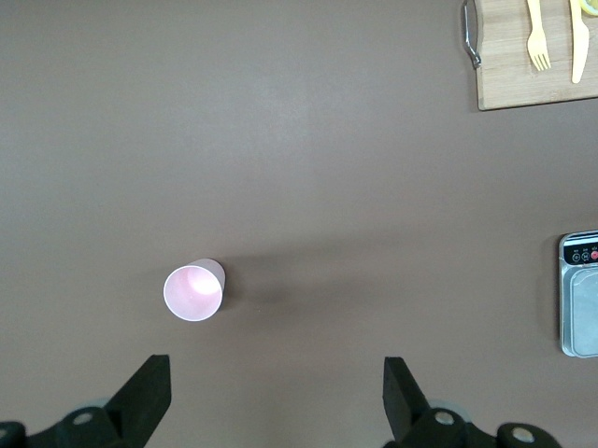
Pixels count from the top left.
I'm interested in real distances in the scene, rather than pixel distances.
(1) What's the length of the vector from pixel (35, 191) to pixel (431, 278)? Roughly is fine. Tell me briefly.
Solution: Approximately 604 mm.
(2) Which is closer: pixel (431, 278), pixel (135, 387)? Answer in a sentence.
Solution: Pixel (135, 387) is closer.
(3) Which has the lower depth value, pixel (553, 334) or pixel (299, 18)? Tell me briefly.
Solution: Pixel (299, 18).
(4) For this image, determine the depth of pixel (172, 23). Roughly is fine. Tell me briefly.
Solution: Depth: 492 mm.
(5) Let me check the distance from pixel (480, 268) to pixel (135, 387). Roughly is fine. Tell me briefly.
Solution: Just about 558 mm.
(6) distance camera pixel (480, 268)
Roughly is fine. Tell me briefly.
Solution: Roughly 566 mm from the viewpoint.
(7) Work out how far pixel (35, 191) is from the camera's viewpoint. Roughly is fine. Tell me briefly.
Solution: Close to 520 mm.
